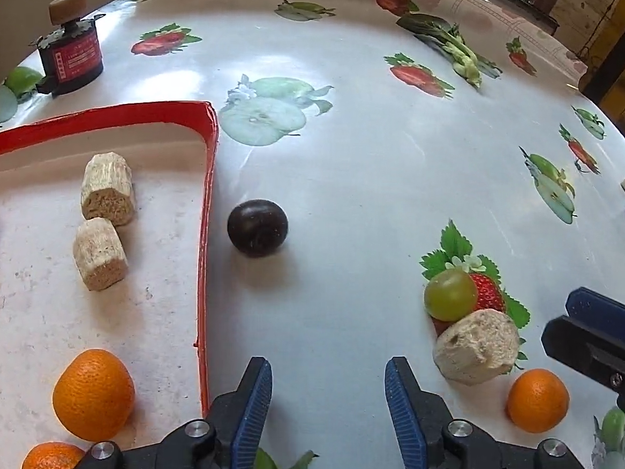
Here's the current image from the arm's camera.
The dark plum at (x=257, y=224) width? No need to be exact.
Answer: It's about 0.03 m across.
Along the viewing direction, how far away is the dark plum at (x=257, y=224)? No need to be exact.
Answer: Roughly 0.14 m from the viewpoint.
